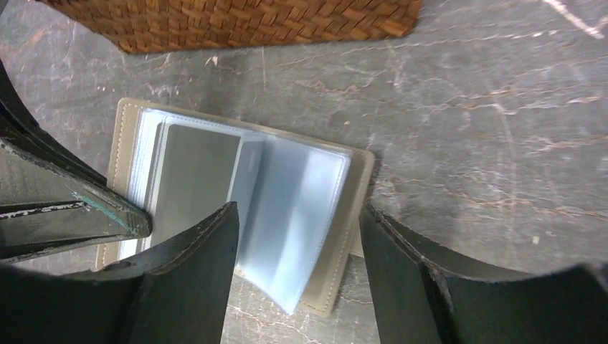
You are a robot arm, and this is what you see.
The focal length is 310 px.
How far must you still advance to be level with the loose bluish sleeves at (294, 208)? 0.8 inches.
